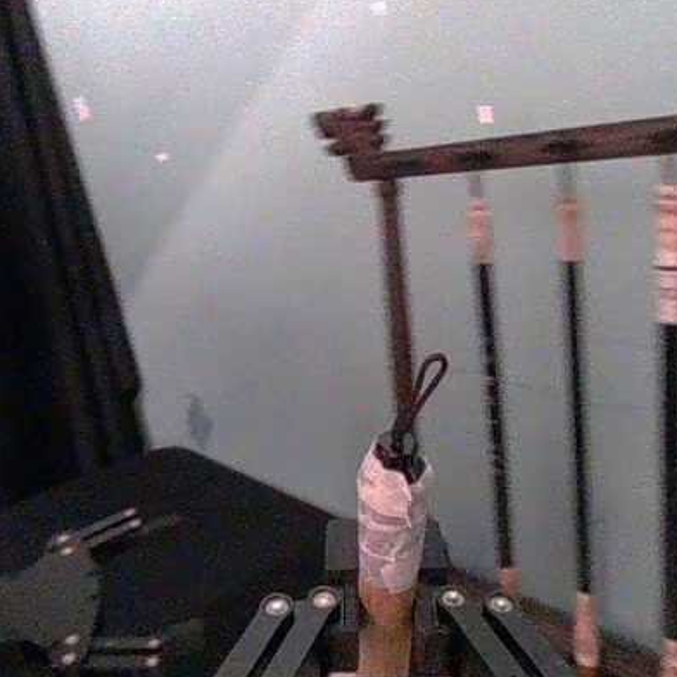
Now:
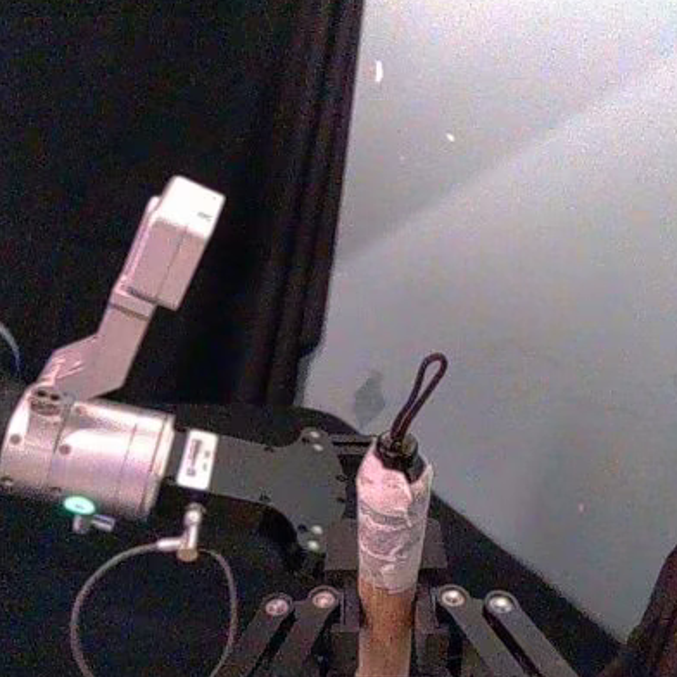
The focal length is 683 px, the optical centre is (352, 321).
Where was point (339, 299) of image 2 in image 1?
[139, 336]
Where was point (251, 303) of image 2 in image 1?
[57, 372]
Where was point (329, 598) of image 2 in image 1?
on the gripper
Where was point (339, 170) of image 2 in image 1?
[88, 212]
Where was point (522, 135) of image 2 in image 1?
[215, 137]
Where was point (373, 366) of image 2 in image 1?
[191, 392]
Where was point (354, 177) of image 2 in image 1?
[104, 214]
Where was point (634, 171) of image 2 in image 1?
[309, 147]
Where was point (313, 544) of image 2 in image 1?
[69, 657]
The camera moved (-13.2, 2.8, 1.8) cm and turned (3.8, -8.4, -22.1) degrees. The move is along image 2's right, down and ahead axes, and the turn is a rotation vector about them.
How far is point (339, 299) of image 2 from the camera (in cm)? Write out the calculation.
In image 1: (139, 336)
Lens distortion: small
Corrected for the turn = (139, 336) rotated by (-3.8, 8.4, 22.1) degrees = (244, 319)
Disparity in x = 244 - 339 = -95 px
Pixels from centre = 244 - 352 = -108 px
Depth = (focal length * move right - pixels from centre * move ahead) / disparity = (683 * (-13.2) - (-108) * 1.8) / (-95) = (-9015.6 - (-194.4)) / (-95) = -8821.2 / (-95) = 92.9 cm
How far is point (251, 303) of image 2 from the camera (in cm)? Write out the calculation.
In image 1: (57, 372)
Lens distortion: small
Corrected for the turn = (57, 372) rotated by (-3.8, 8.4, 22.1) degrees = (161, 322)
Disparity in x = 161 - 251 = -90 px
Pixels from centre = 161 - 352 = -191 px
Depth = (focal length * move right - pixels from centre * move ahead) / disparity = (683 * (-13.2) - (-191) * 1.8) / (-90) = (-9015.6 - (-343.8)) / (-90) = -8671.8 / (-90) = 96.4 cm
